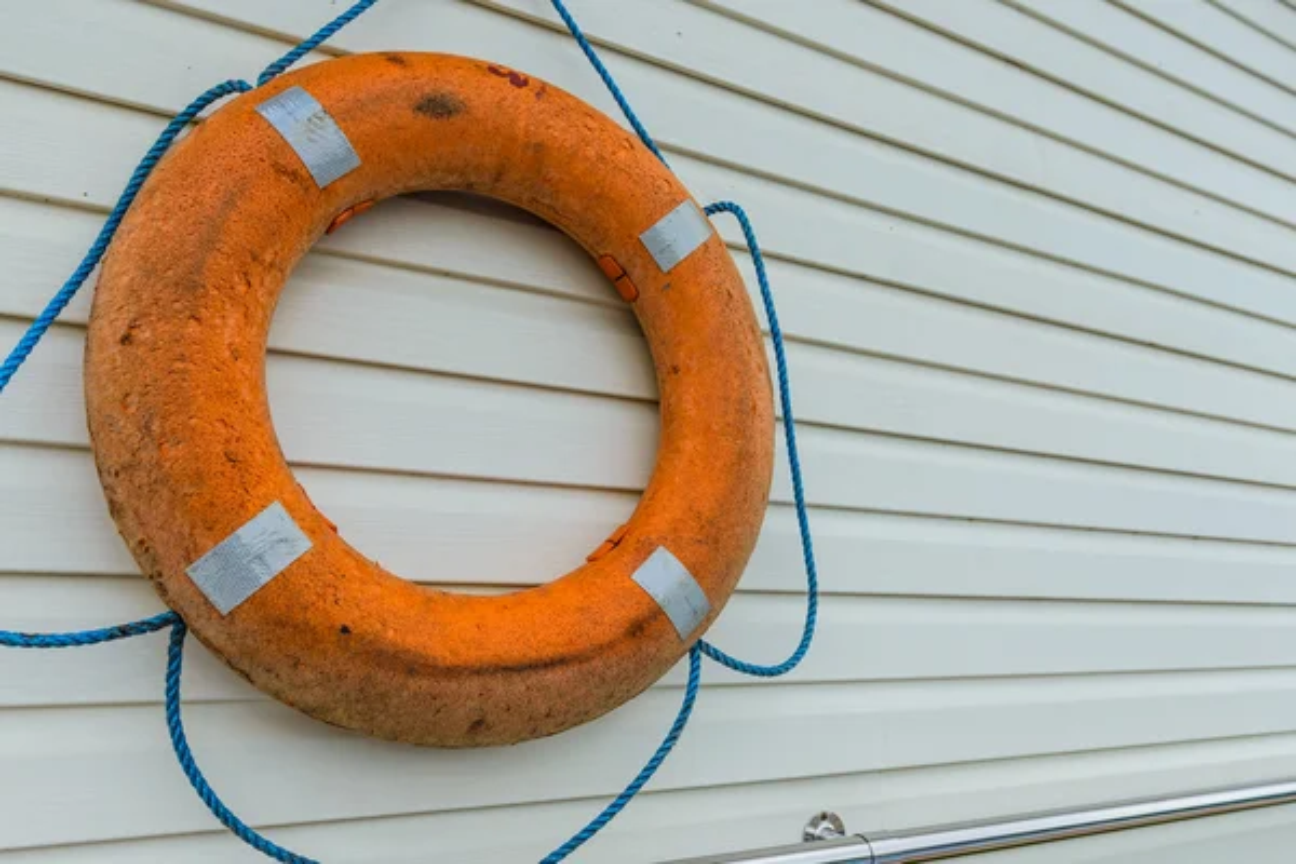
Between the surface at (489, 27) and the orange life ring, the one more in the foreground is the orange life ring.
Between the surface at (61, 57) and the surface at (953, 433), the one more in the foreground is the surface at (61, 57).
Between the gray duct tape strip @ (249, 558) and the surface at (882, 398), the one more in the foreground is the gray duct tape strip @ (249, 558).
